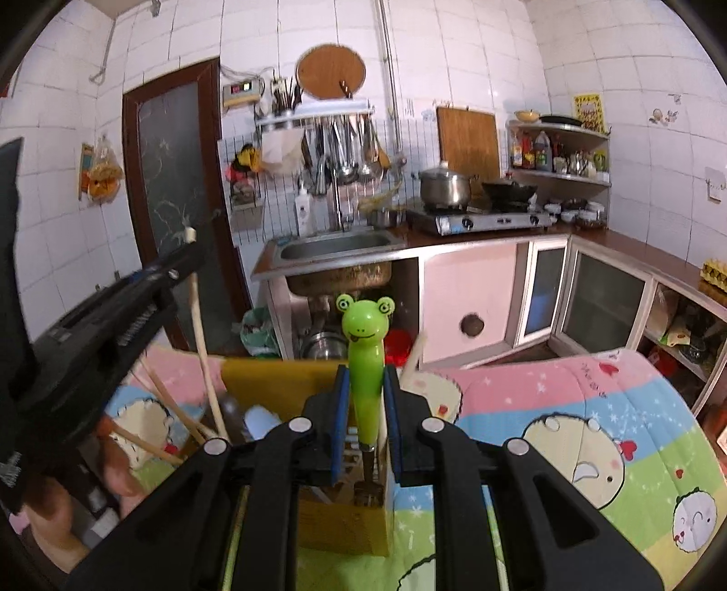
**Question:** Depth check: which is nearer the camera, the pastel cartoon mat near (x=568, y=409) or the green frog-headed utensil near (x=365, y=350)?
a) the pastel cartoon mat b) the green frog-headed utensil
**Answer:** b

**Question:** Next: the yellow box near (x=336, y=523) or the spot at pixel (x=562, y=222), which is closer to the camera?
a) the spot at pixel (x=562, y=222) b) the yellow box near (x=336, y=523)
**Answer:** b

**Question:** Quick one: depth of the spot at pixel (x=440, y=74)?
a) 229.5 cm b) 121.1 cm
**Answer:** b

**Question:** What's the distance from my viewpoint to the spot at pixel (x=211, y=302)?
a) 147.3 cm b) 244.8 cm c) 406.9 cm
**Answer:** a

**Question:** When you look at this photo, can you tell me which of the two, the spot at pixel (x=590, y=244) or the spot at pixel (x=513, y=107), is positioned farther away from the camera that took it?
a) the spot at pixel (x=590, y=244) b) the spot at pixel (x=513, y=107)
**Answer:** b

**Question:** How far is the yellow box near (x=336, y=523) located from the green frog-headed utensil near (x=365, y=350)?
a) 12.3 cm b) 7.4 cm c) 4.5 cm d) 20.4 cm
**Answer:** a

